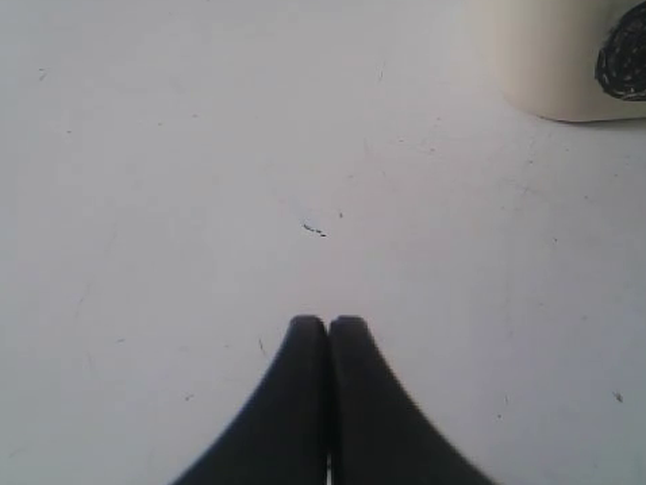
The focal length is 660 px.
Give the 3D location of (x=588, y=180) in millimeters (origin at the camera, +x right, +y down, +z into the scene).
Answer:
(132, -31, 333)

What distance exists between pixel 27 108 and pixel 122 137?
0.259ft

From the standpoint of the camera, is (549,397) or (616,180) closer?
(549,397)

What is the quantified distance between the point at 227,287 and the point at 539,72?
0.193 metres

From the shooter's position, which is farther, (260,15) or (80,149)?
(260,15)

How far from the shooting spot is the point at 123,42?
47.1 centimetres

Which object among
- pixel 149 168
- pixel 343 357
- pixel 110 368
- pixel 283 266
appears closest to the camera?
pixel 343 357

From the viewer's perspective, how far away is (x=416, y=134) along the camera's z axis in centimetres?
36.9

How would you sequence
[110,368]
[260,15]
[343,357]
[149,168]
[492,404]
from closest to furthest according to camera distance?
[343,357] < [492,404] < [110,368] < [149,168] < [260,15]

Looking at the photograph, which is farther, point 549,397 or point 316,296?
point 316,296

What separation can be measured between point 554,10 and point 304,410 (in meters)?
0.280

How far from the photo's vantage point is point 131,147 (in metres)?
0.382

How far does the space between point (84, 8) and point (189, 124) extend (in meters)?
0.198

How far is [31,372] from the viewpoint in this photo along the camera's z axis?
0.279m

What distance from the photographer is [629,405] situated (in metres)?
0.249

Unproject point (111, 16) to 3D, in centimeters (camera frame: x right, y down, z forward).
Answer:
(-16.2, -17.3, 50.0)

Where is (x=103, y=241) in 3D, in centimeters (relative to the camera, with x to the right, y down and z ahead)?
(-10.9, -0.1, 33.0)

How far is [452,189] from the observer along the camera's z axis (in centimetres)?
33.6

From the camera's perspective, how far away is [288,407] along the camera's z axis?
8.7 cm

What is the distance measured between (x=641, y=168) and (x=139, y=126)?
27.9cm

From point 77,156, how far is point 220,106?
8.9cm

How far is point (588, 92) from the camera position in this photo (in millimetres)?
337

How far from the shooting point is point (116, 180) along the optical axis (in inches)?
14.27
